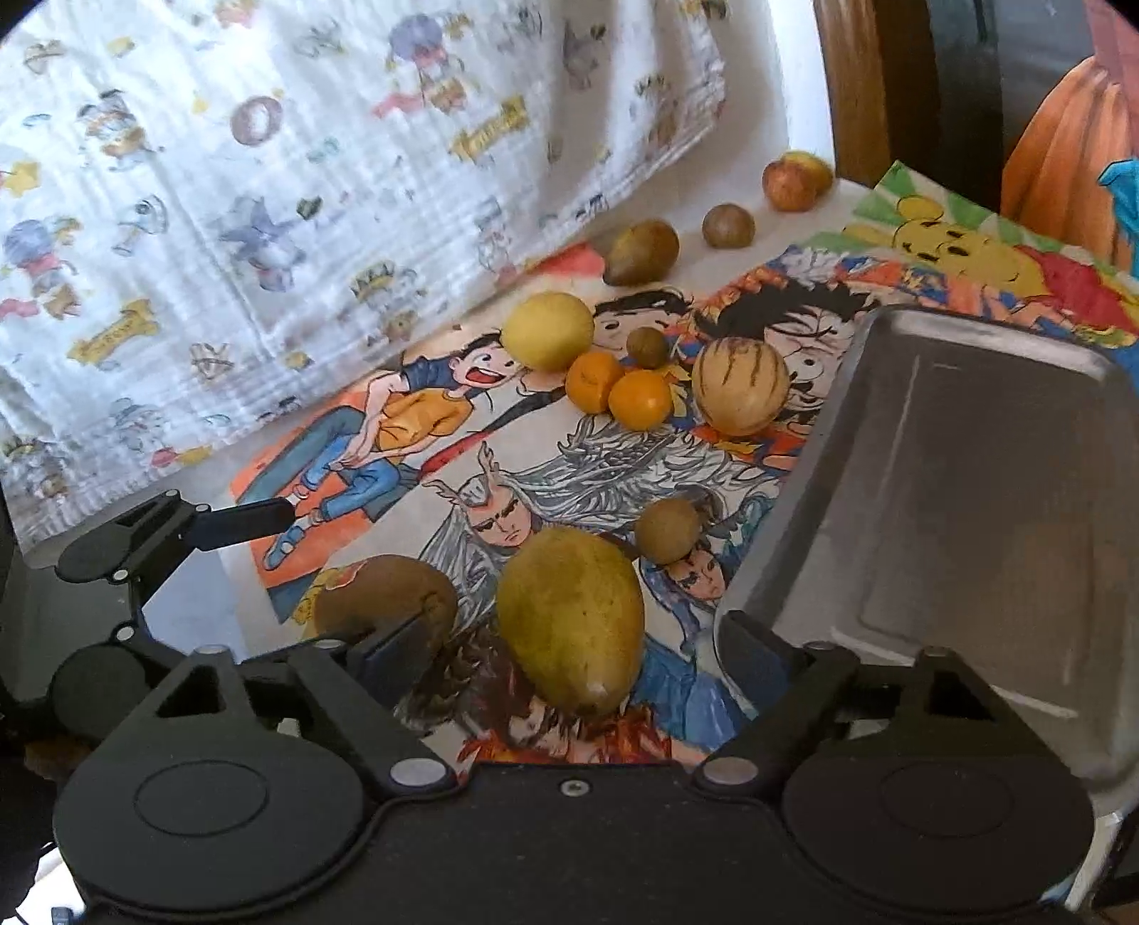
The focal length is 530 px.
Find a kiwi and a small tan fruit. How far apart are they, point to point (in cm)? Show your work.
Kiwi: pixel (670, 525), depth ~ 22.3 cm
Small tan fruit: pixel (642, 255), depth ~ 40.2 cm
Difference across the image ~ 20.7 cm
Depth difference = 40.2 - 22.3 = 17.9 cm
Distance = sqrt(difference across the image**2 + depth difference**2) = sqrt(20.7**2 + 17.9**2) = 27.4 cm
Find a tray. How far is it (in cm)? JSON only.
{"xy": [959, 502], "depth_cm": 20.7}
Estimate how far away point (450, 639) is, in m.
0.221
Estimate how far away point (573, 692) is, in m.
0.167
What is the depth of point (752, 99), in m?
0.470
